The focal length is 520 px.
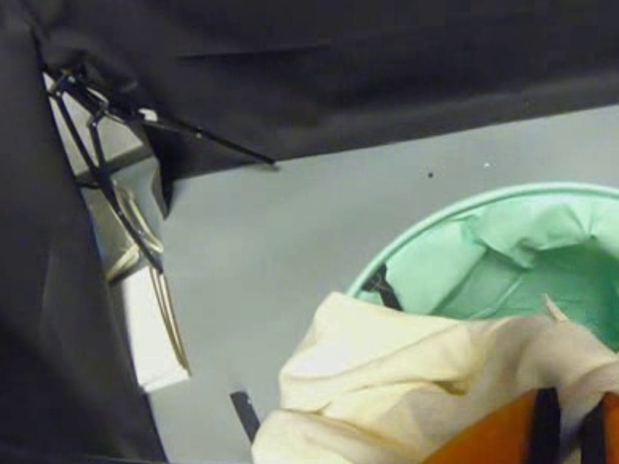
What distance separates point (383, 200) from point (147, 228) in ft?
1.72

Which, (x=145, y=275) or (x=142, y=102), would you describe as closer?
(x=142, y=102)

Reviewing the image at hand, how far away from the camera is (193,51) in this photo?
699 mm

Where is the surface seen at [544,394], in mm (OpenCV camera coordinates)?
(63, 56, 132)

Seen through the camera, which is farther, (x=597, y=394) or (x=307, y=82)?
(x=307, y=82)

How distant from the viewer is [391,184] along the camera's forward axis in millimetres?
925

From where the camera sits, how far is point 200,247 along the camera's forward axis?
1.04m

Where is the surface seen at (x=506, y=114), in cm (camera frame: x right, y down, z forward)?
(31.9, -22.3, 77.4)

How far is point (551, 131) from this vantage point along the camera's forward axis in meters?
0.83

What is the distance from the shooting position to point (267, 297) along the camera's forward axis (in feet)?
3.09

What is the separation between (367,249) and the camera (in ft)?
2.94

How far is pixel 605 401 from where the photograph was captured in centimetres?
12.1

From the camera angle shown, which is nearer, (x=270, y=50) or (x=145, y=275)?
(x=270, y=50)

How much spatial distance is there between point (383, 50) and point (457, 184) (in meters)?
0.33

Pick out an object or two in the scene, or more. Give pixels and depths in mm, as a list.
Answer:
- grey floor (318, 198): 974 mm

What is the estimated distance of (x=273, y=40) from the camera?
2.199 ft

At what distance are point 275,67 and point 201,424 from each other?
2.290ft

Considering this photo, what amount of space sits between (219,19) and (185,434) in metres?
0.78
